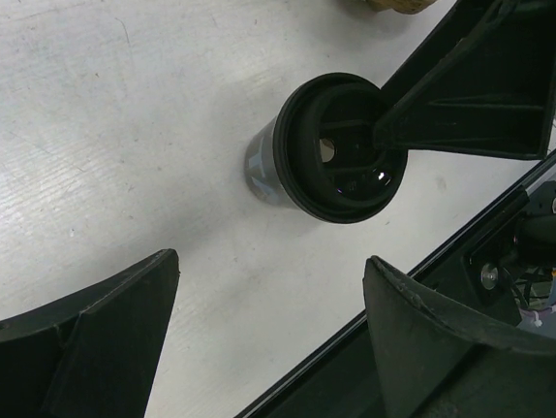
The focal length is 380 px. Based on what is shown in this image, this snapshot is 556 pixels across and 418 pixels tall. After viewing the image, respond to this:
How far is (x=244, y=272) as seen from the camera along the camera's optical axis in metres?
0.301

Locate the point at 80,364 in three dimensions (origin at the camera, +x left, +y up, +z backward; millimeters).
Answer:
(42, -33, -79)

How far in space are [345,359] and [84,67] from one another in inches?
12.26

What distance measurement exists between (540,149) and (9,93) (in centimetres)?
29.6

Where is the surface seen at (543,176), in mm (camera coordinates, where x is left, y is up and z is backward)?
(-345, 41, -486)

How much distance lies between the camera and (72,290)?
0.813 ft

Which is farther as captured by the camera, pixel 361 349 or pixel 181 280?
pixel 361 349

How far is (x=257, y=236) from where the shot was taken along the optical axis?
307 millimetres

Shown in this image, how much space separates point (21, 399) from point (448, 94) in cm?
19.3

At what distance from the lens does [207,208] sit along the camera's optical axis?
29.0cm

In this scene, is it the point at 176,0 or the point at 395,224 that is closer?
the point at 176,0

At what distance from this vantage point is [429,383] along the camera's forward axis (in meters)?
0.079

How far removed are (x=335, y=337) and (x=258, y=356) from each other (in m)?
0.076

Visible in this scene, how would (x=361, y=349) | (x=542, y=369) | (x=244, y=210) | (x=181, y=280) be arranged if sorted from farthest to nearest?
1. (x=361, y=349)
2. (x=244, y=210)
3. (x=181, y=280)
4. (x=542, y=369)

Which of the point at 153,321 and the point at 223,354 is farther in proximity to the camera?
the point at 223,354

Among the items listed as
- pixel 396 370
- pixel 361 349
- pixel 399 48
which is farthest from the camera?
pixel 399 48

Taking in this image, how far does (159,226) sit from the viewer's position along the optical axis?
274 mm

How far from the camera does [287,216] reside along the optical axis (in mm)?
319

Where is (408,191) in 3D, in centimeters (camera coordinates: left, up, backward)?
(-13.1, 1.7, -38.1)

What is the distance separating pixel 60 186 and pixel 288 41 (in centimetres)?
21.3

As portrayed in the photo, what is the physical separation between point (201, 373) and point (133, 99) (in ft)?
0.676

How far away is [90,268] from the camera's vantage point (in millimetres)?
253

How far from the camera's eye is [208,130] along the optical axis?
0.962 ft
